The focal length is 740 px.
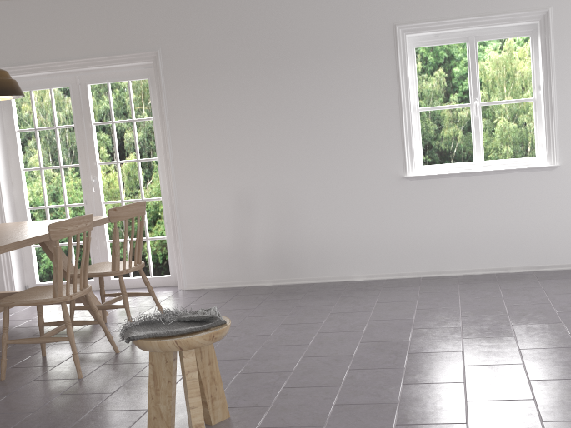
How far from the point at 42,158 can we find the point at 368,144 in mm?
3042

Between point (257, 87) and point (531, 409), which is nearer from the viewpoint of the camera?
point (531, 409)

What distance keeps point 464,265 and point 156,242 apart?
2786mm

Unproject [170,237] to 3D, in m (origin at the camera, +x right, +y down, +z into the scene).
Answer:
(-1.04, 0.22, 6.80)

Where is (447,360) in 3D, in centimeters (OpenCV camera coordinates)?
(86, 78, 390)

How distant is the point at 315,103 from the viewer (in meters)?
6.17

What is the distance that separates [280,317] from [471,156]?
2214 millimetres

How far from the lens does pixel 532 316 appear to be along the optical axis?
459cm

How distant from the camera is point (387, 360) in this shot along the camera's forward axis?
13.1 feet

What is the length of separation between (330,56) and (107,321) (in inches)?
108

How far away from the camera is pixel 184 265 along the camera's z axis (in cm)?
659

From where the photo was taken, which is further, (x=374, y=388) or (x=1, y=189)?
(x=1, y=189)

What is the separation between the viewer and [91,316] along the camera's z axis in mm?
5904

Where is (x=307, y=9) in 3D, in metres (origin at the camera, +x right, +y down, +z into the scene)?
(0.18, -1.68, 6.09)

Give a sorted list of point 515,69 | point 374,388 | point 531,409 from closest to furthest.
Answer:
point 531,409 → point 374,388 → point 515,69

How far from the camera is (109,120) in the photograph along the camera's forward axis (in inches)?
268

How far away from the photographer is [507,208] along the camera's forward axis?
5925 mm

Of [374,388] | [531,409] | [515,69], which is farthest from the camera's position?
[515,69]

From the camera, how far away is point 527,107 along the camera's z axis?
19.7 feet

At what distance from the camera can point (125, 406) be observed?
3707mm

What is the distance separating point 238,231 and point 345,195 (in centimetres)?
99

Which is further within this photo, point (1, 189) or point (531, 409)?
point (1, 189)

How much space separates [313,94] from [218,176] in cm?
108
